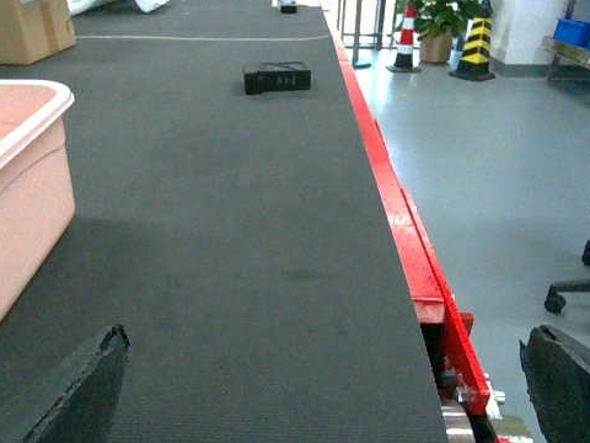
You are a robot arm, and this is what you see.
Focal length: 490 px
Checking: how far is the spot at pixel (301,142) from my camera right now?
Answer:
Depth: 0.765 m.
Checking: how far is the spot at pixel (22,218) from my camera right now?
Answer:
Depth: 0.408 m.
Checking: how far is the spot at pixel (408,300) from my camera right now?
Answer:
Depth: 0.440 m.
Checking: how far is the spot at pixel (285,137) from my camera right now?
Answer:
Depth: 0.785 m.
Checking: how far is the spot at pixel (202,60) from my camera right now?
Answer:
Depth: 1.232 m.
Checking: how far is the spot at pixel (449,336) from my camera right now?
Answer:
Depth: 0.432 m.
